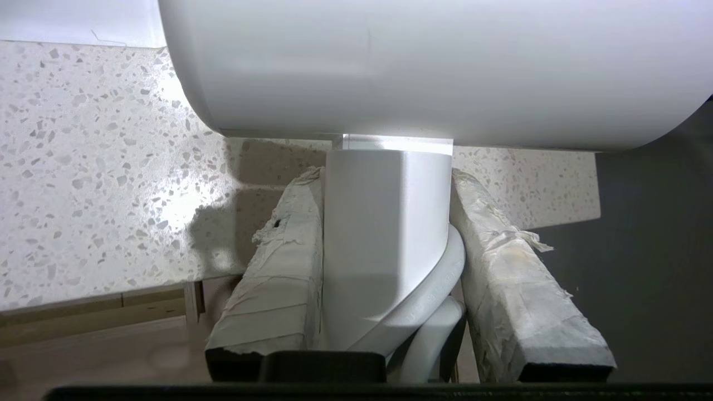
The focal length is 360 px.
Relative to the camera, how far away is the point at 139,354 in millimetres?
669

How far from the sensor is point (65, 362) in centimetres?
62.5

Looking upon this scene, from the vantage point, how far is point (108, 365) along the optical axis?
0.650 metres

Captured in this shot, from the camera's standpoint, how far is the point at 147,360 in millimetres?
674

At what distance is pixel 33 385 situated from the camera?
60.8 centimetres

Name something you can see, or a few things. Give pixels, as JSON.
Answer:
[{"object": "speckled countertop", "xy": [101, 167]}, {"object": "white hair dryer", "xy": [434, 62]}]
